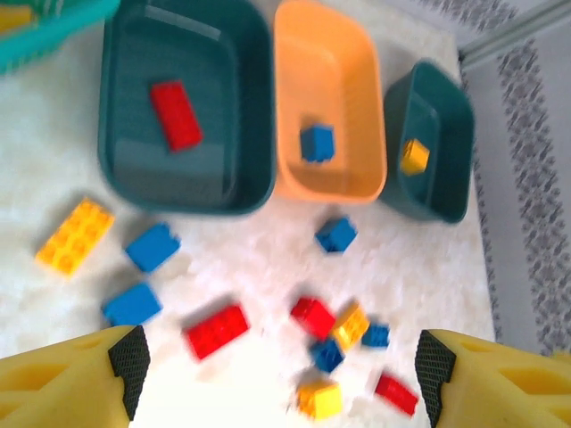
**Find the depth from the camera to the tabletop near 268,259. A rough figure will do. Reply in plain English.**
Relative to the camera, the tabletop near 268,259 sits at a depth of 17 inches.

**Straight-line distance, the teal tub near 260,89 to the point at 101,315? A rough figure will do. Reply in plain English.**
The Euclidean distance from the teal tub near 260,89 to the point at 101,315 measures 11 inches.

